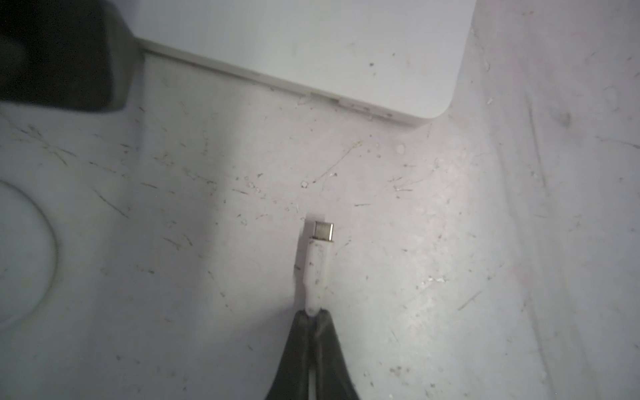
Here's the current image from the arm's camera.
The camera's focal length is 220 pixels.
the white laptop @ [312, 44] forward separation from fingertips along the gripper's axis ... 5.1 centimetres
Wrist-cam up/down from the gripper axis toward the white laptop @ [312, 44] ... Up
